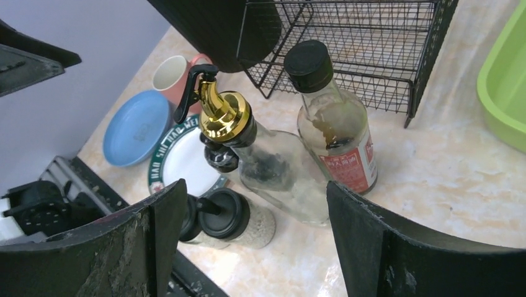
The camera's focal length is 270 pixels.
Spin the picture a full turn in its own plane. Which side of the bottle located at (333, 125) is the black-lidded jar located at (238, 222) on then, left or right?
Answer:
left
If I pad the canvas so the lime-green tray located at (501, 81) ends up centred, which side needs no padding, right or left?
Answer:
left
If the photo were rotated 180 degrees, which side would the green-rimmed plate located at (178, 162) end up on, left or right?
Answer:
right
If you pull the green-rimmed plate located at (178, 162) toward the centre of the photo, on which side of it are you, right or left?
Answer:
right
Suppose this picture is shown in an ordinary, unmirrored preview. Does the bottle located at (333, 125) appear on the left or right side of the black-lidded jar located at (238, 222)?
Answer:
right
